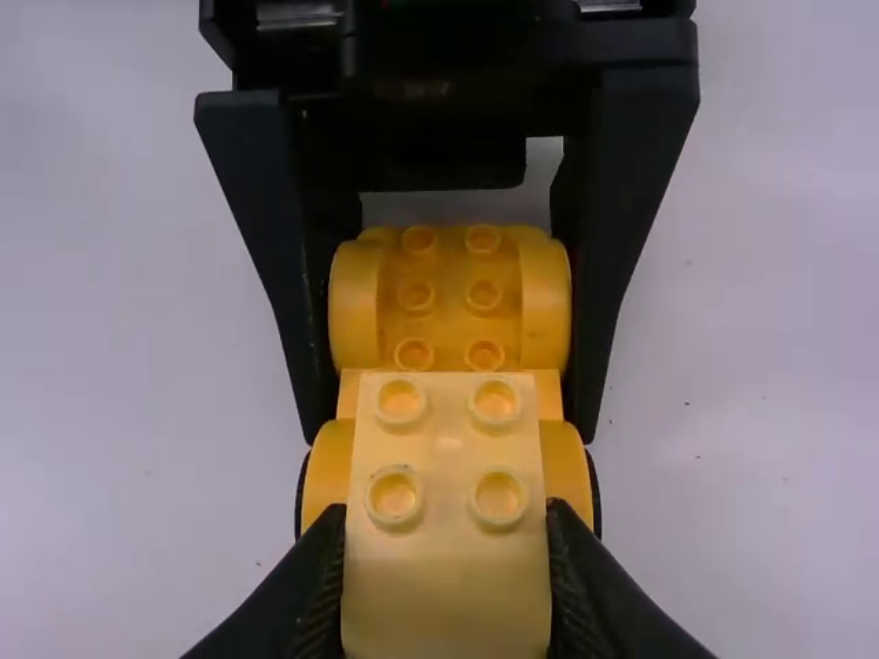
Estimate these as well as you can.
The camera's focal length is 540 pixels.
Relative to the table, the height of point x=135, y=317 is 0.0cm.
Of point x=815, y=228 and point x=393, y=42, point x=815, y=228 is lower.
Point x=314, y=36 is 7.4cm above the table.
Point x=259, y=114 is 7.0cm above the table.
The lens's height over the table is 13.8cm.
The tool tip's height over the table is 3.8cm.
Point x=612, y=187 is 6.2cm above the table.
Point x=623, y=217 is 5.8cm above the table.
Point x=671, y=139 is 7.0cm above the table.
